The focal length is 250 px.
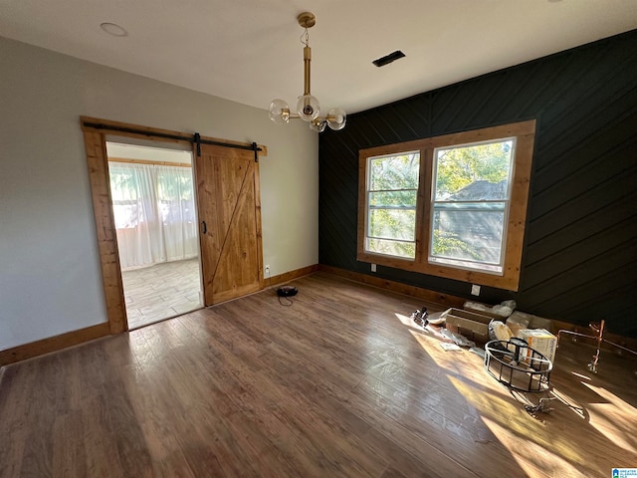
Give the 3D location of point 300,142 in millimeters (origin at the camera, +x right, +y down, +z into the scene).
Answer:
(-325, -1698, 4473)

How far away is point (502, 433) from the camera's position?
1.57 meters

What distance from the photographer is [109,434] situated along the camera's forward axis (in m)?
1.60

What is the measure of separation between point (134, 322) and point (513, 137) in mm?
4897

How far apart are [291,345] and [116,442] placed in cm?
142

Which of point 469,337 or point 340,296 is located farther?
point 340,296

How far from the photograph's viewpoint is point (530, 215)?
278 centimetres

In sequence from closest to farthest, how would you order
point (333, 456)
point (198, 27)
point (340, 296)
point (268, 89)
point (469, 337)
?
point (333, 456) → point (198, 27) → point (469, 337) → point (268, 89) → point (340, 296)

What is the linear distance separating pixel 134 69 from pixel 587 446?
4.77 meters

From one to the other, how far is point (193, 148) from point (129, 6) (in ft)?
5.01

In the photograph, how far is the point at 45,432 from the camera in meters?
1.62

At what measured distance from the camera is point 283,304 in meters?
3.61

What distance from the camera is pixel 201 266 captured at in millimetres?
3441

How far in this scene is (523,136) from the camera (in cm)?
274

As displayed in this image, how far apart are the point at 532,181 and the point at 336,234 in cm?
287

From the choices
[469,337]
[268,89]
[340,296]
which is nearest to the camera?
[469,337]

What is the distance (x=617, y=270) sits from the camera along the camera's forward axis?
241cm

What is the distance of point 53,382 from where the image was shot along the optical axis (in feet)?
6.81

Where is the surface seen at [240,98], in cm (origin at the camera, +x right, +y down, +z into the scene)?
(-106, -192, 344)

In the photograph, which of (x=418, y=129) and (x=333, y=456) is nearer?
(x=333, y=456)

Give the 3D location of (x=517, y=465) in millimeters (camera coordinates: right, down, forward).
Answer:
(1084, 1236, 1381)

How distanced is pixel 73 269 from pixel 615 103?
17.8 ft
